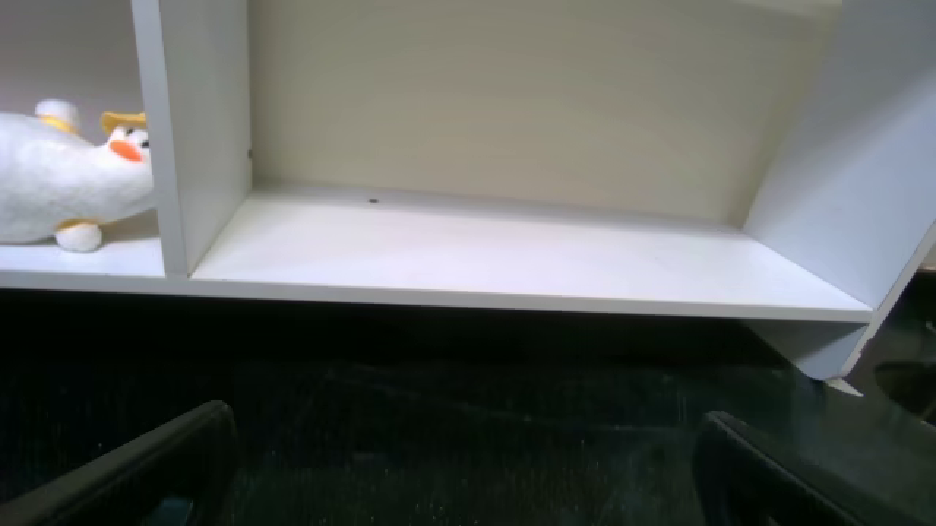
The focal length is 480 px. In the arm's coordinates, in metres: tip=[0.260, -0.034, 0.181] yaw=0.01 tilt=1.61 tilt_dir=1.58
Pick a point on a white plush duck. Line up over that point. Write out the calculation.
White plush duck: pixel (76, 184)
Where the gripper would land: below the image
Error right in the image ≈ -0.242 m
Error up in the image ≈ 0.205 m
Image right, in the arm's axes = (cos(yaw), sin(yaw)) = (cos(0.01), sin(0.01)) = (1.000, 0.010)
Image up, in the arm's axes = (-sin(yaw), cos(yaw)) = (-0.010, 1.000)
Move = error right * image right + error up * image up = -0.242 * (1.000, 0.010) + 0.205 * (-0.010, 1.000) = (-0.244, 0.203) m
Goal = tip + move = (0.260, -0.034) + (-0.244, 0.203) = (0.016, 0.169) m
Distance to move = sqrt((-0.244)^2 + 0.203^2) = 0.317 m
Already lined up (within 0.02 m)? 0.317 >= 0.02, so no
